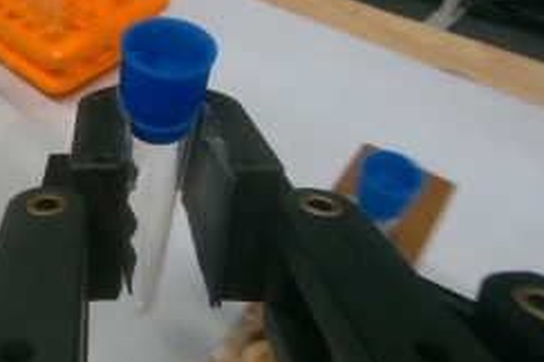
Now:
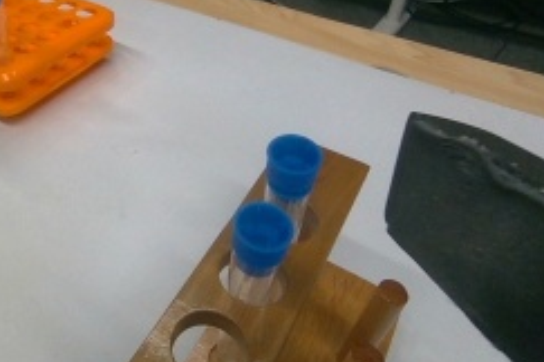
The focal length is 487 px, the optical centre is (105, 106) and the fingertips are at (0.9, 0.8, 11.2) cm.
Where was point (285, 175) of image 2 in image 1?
[379, 195]
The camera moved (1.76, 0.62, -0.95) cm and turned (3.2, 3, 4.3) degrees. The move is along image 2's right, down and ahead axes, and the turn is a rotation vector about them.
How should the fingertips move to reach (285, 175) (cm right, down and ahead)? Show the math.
Match in image 1: (379, 195)
Lens distortion: small
Corrected for the turn = (379, 195) rotated by (-3.2, -3, -4.3) degrees = (356, 201)
Parallax in x = 356 − 285 = 71 px
Pixels from centre = 356 − 105 = 251 px
Depth = (focal length × move right − pixels from centre × move ahead) / parallax = (487 × 1.76 − 251 × (-0.95)) / 71 = (857.12 − (-238.45)) / 71 = 1095.57 / 71 = 15.4 cm
Right of the camera = (x − centre x) × depth / focal length = (285 − 105) × 15.4 / 487 = 5.7 cm
Down from the camera = (y − centre y) × depth / focal length = (175 − 106) × 15.4 / 487 = 2.2 cm
Offset = (right, down, depth) − fingertips = (5.7, 2.2, 15.4) − (0.9, 0.8, 11.2) = (4.8, 1.4, 4.2) cm
Between the fingers? no
